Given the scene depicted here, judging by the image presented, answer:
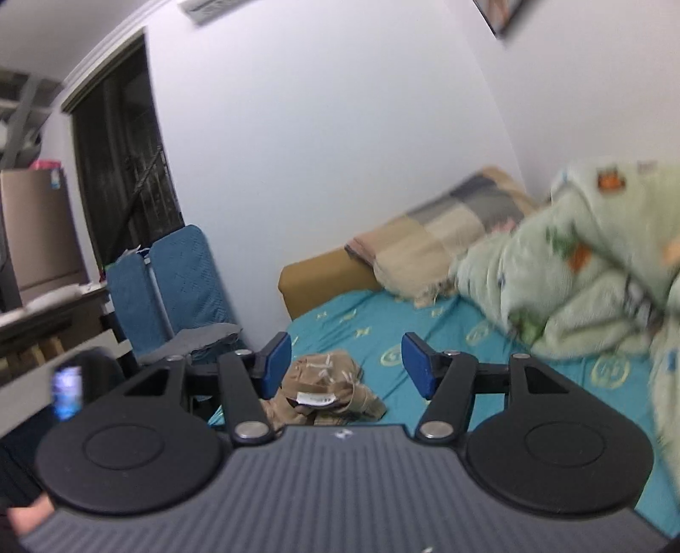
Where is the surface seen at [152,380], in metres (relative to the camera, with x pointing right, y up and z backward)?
(-0.056, -0.034, -0.075)

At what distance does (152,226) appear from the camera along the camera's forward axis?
157.0 centimetres

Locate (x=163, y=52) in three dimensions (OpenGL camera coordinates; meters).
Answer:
(-1.044, 1.220, -1.281)

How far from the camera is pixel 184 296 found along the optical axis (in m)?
1.42

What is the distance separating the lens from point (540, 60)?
0.68 meters

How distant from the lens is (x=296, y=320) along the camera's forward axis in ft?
3.69

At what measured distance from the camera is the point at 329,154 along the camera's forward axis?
127.9cm

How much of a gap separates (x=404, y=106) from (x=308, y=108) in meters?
0.41

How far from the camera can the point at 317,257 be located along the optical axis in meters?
1.30

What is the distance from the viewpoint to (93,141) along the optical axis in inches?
61.20

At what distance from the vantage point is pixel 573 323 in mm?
375

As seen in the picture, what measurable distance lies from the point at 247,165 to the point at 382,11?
0.98 metres

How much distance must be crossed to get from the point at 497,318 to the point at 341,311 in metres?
0.58

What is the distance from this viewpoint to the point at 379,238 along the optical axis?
109.5 cm

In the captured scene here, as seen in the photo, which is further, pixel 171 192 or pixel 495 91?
pixel 171 192

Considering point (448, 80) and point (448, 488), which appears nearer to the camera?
point (448, 488)

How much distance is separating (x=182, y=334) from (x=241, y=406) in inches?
60.98

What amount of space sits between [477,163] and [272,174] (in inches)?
34.90

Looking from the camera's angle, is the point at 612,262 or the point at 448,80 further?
the point at 448,80

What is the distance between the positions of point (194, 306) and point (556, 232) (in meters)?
1.49

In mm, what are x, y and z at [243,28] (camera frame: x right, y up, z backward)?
(-515, 1194, -1210)

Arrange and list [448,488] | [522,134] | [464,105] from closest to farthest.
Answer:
[448,488]
[522,134]
[464,105]

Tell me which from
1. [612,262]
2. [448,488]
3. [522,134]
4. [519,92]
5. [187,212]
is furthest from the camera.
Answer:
[187,212]
